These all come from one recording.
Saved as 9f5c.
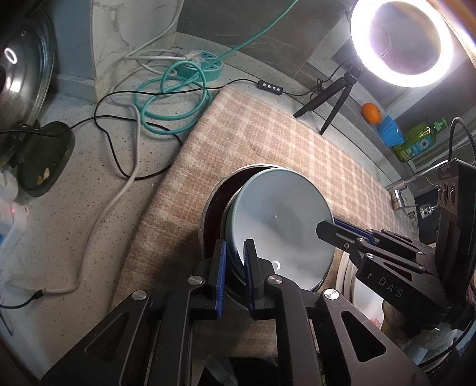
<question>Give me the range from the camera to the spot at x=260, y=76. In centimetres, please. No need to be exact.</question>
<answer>Looks like 41 cm.</answer>
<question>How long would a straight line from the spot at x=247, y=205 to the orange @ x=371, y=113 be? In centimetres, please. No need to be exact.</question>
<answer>Roughly 55 cm in a straight line.</answer>
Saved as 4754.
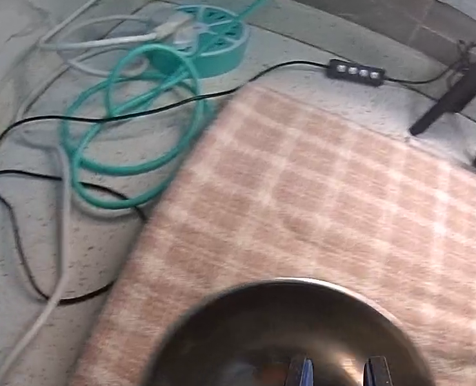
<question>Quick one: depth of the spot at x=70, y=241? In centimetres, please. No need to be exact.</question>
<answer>The depth is 29 cm.</answer>
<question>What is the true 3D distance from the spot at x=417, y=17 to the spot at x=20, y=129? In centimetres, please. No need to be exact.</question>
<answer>I'd say 44 cm.</answer>
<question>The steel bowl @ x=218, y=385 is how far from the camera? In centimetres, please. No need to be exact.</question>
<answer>Looks like 18 cm.</answer>
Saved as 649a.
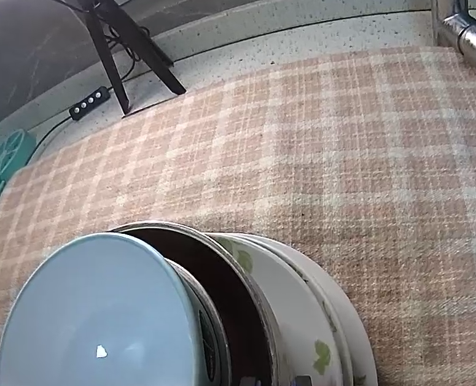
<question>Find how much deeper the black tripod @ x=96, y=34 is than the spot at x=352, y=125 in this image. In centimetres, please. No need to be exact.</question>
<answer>Looks like 12 cm.</answer>
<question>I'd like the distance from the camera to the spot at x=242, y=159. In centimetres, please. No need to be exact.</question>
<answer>31 cm from the camera.</answer>
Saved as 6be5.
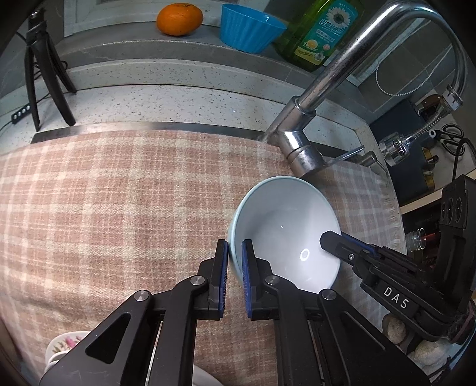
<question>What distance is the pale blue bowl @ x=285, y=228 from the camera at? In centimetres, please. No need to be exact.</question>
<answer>About 17 cm from the camera.</answer>
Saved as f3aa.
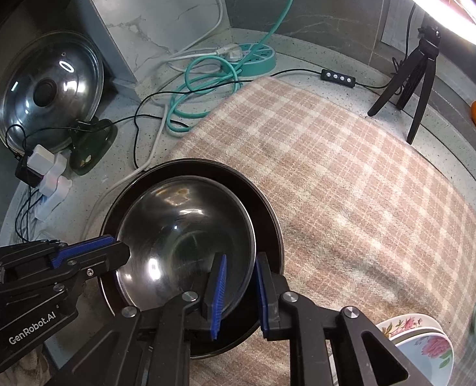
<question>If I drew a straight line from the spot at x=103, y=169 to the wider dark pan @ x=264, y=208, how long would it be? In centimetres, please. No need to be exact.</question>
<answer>Looks like 32 cm.</answer>
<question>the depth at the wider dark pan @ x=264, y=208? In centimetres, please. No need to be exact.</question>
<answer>I'd estimate 13 cm.</answer>
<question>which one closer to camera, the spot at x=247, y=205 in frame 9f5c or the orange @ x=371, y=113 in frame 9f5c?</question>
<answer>The spot at x=247, y=205 in frame 9f5c is nearer.</answer>
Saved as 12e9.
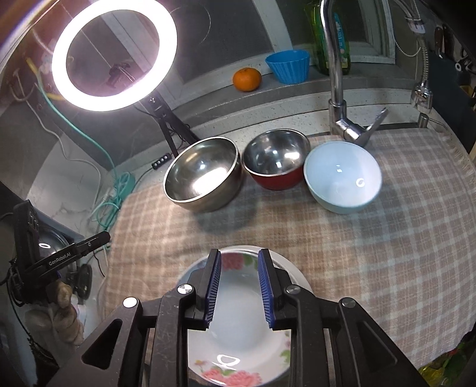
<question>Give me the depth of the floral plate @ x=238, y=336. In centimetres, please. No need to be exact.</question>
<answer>Depth: 20 cm.</answer>
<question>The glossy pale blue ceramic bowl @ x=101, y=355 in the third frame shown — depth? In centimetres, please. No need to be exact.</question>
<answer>I'd say 13 cm.</answer>
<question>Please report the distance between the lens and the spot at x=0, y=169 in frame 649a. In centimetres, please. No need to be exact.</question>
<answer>That's 55 cm.</answer>
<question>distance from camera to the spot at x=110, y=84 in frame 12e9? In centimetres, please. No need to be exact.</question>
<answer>It's roughly 27 cm from the lens.</answer>
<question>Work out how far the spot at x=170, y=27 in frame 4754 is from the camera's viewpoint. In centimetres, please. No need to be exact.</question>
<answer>That's 36 cm.</answer>
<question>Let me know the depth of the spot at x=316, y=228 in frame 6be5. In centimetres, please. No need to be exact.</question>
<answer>Depth: 17 cm.</answer>
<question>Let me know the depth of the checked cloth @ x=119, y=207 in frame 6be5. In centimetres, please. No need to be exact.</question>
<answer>That's 15 cm.</answer>
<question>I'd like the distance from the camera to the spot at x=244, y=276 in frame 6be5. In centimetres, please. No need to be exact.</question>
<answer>Depth: 9 cm.</answer>
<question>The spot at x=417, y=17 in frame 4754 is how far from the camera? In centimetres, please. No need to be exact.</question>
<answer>The spot at x=417, y=17 in frame 4754 sits about 40 cm away.</answer>
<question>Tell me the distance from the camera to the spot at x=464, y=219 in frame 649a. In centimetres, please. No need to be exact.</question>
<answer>The spot at x=464, y=219 in frame 649a sits about 21 cm away.</answer>
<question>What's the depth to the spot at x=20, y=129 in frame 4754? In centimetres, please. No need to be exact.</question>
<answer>The camera is 35 cm from the spot at x=20, y=129 in frame 4754.</answer>
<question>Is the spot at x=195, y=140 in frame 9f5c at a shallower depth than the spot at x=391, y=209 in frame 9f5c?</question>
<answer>Yes</answer>
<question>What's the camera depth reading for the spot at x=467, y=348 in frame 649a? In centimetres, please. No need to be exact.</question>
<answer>The camera is 17 cm from the spot at x=467, y=348 in frame 649a.</answer>
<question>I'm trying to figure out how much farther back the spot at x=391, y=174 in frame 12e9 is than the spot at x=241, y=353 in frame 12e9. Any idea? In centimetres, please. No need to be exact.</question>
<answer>Just about 5 cm.</answer>
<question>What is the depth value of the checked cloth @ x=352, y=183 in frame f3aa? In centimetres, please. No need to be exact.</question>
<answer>19 cm, roughly.</answer>
